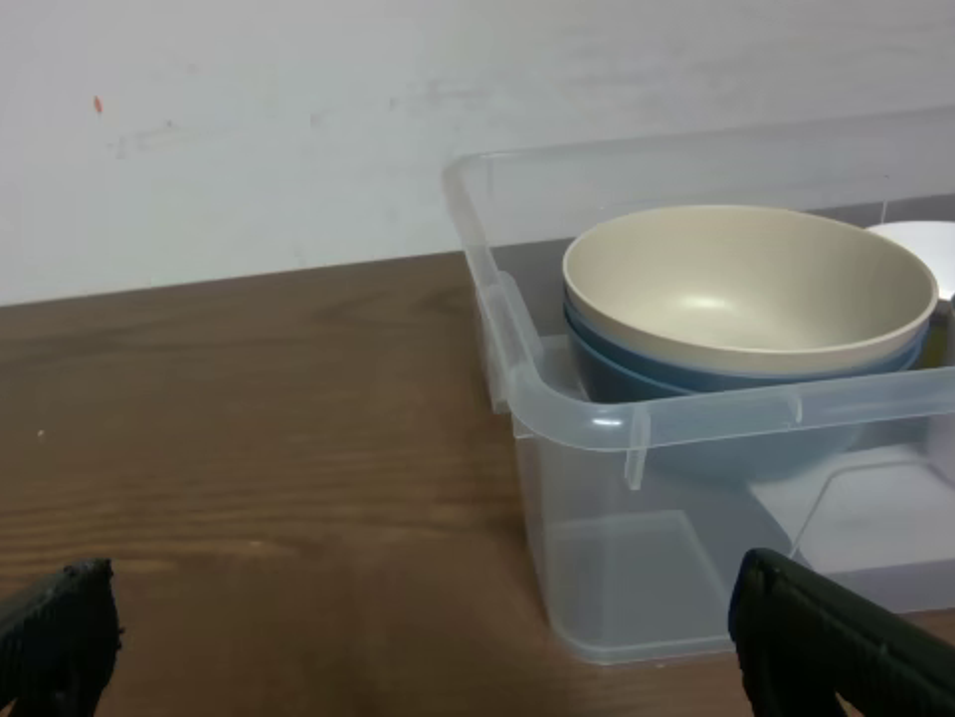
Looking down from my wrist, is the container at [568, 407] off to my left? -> No
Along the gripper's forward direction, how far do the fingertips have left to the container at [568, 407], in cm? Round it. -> 9
